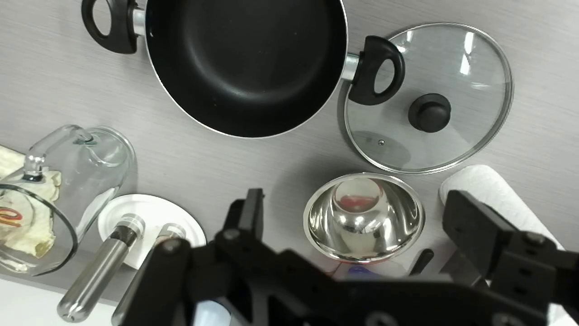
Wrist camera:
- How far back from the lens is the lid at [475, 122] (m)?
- 0.53 m from the camera.
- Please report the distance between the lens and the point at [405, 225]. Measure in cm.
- Maybe 58 cm.
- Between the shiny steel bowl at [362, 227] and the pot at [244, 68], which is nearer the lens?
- The pot, by the look of it.
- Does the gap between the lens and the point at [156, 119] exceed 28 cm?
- Yes
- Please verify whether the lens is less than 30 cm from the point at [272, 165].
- No
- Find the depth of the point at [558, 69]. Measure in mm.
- Close to 475 mm.
